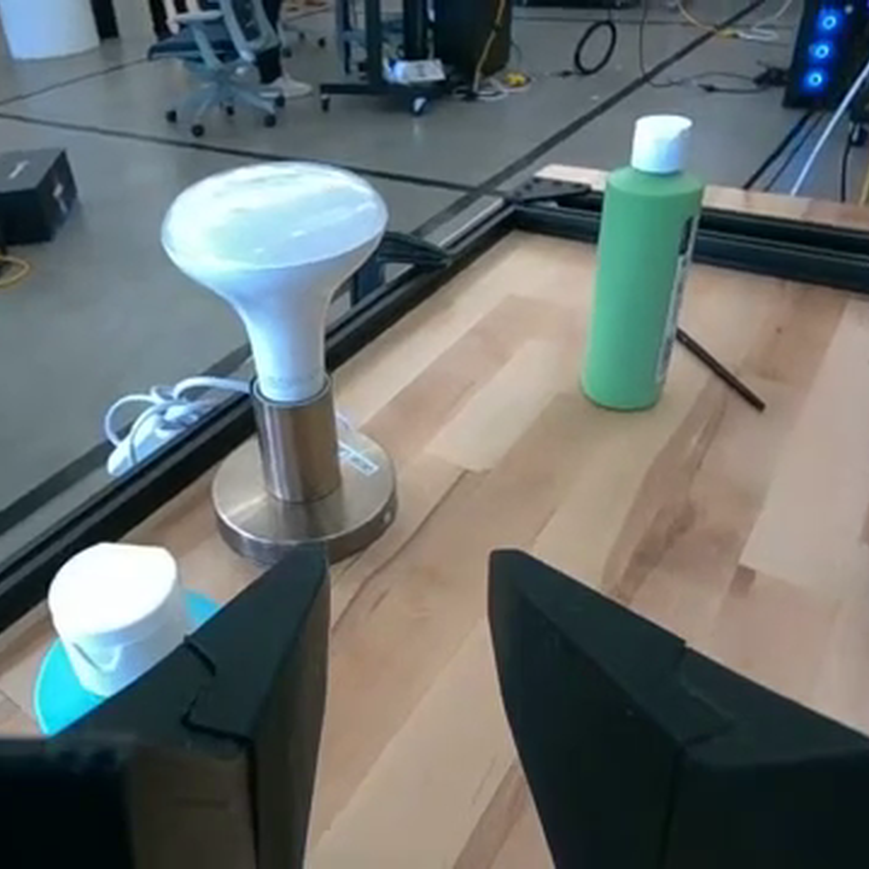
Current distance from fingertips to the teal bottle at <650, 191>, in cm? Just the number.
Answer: 35.5
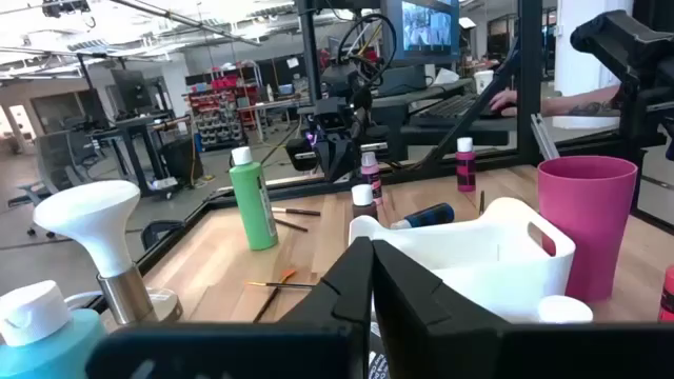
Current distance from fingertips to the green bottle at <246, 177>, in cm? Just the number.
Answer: 35.3
